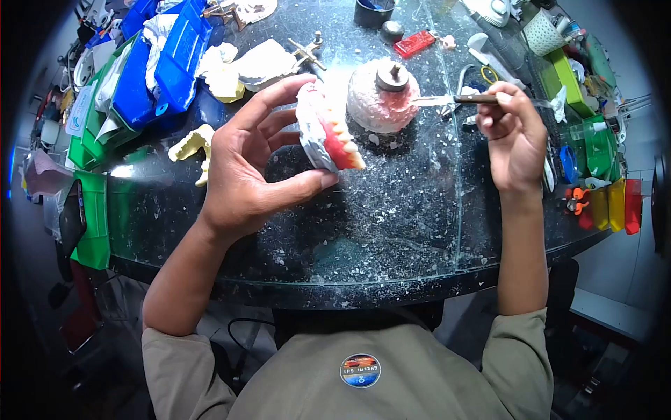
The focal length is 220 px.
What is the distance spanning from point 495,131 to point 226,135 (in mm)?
262

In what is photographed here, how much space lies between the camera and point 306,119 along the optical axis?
0.130m

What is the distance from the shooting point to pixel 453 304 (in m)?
0.994

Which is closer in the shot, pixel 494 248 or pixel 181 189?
pixel 181 189

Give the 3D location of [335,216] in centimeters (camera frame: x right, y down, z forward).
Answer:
(-0.7, 1.2, 22.5)

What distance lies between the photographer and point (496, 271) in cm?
24.0

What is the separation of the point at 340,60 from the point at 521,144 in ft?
0.726

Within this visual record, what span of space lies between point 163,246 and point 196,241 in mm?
135

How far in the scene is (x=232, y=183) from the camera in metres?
0.132

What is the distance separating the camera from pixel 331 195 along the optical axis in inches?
8.80

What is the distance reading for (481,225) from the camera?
23.7cm

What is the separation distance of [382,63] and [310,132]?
0.361 feet

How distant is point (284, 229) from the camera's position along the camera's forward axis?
0.727ft

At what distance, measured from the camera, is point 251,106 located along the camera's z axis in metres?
0.129

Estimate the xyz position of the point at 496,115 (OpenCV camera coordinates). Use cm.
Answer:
(17.3, -10.0, 17.7)

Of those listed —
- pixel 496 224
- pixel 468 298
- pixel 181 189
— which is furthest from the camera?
pixel 468 298

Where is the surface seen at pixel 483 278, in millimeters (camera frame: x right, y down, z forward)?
(197, 101, 239)

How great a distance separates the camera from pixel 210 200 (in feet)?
0.461

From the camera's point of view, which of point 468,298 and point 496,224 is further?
point 468,298

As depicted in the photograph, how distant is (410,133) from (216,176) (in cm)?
20.3

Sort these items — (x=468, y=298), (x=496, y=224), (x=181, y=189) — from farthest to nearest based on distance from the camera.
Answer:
(x=468, y=298) > (x=496, y=224) > (x=181, y=189)

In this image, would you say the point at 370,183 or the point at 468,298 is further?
the point at 468,298

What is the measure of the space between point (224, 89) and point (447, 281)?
1.171ft
